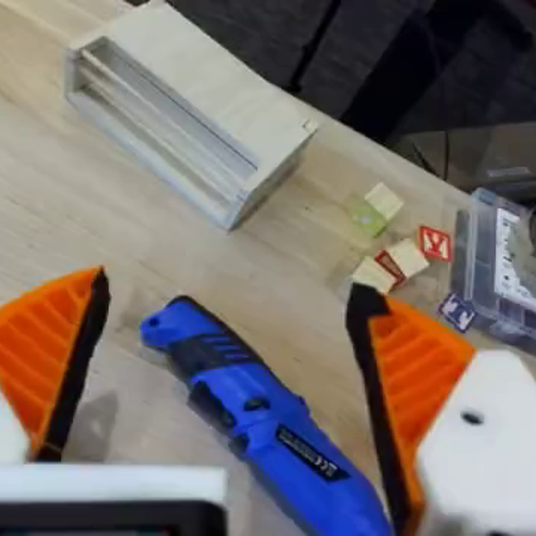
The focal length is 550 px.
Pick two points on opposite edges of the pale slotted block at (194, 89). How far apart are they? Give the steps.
Actual size ≈ 12.1 cm
Opposite edges: (140, 160), (226, 50)
Apparent size = √((226 − 140)² + (160 − 50)²) = 140 px
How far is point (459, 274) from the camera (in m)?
0.47
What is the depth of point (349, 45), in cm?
211.6
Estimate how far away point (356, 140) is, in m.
0.54
